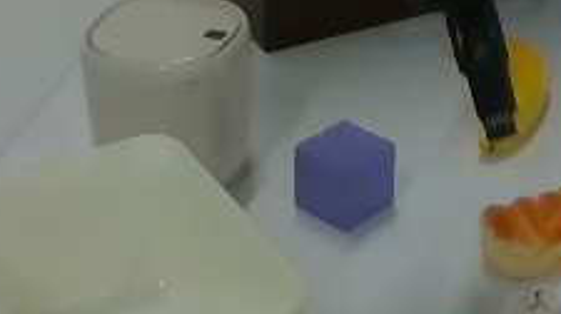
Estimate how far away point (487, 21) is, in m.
1.02
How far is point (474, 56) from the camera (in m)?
1.00
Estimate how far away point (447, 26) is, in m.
1.05
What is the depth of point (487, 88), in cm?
101.8
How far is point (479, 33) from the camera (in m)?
1.02
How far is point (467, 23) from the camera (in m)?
1.02
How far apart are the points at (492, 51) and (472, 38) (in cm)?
2.2
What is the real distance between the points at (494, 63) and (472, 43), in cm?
3.1
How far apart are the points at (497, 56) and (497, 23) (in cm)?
4.8
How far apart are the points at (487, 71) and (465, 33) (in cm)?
3.3
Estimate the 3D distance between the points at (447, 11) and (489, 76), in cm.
5.2
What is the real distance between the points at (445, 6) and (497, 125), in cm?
10.3
